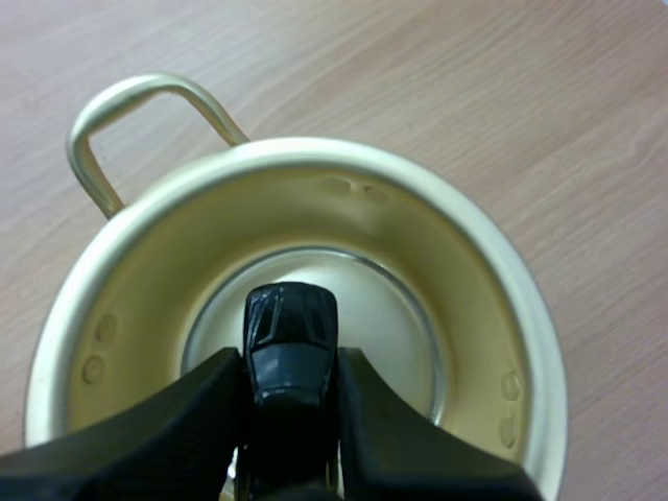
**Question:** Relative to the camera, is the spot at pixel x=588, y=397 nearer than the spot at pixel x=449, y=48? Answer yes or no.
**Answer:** Yes

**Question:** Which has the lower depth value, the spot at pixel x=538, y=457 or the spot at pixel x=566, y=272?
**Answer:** spot at pixel x=538, y=457

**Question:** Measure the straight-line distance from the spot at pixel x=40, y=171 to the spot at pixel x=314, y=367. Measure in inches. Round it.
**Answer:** 8

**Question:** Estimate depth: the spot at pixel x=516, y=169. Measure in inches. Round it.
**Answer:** 9

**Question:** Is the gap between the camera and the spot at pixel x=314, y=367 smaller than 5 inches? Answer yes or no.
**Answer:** Yes

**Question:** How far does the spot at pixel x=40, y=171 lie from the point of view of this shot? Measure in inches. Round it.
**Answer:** 9

